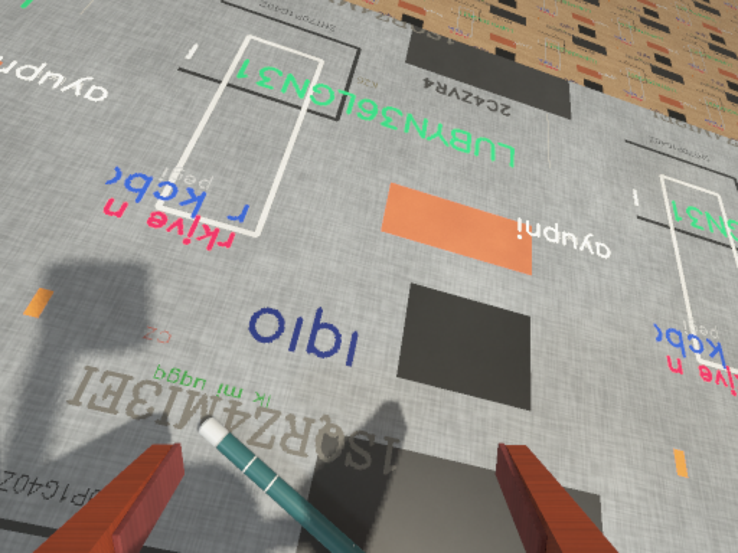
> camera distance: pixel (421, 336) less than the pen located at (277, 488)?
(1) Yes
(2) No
(2) No
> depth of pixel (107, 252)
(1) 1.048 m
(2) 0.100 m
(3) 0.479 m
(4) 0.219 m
(4) 0.219 m
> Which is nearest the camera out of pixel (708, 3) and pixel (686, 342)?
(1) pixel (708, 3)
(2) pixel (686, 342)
(2) pixel (686, 342)
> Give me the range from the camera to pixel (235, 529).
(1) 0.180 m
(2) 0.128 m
(1) 0.180 m
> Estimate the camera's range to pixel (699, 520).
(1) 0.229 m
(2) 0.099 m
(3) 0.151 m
(1) 0.229 m
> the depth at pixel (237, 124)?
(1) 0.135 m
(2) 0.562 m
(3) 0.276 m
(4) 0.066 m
(3) 0.276 m
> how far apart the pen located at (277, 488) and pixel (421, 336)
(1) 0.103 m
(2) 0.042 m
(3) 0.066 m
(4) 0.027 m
(1) 0.103 m
